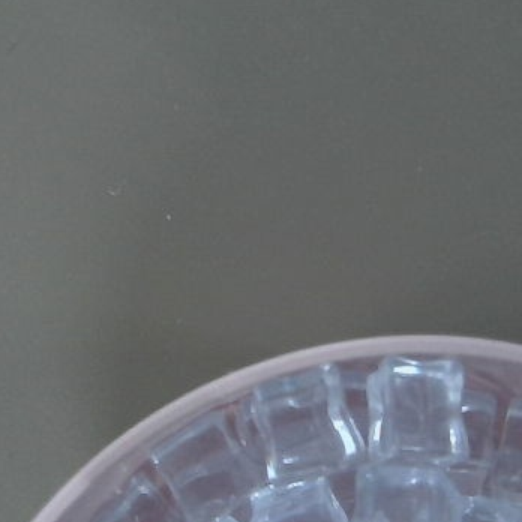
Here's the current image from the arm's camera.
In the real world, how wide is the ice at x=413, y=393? Approximately 0.023 m
